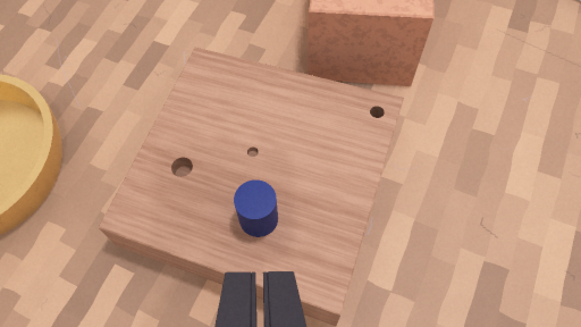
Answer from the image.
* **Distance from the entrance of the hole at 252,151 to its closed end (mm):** 3
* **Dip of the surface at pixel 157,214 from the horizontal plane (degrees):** 0
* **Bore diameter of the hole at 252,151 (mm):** 5
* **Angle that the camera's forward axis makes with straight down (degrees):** 28
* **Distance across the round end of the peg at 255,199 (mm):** 16
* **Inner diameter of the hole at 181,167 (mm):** 10
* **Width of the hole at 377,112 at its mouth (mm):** 6
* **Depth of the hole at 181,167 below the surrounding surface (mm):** 8
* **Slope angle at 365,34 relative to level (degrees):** 90
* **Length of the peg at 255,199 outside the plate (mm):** 20
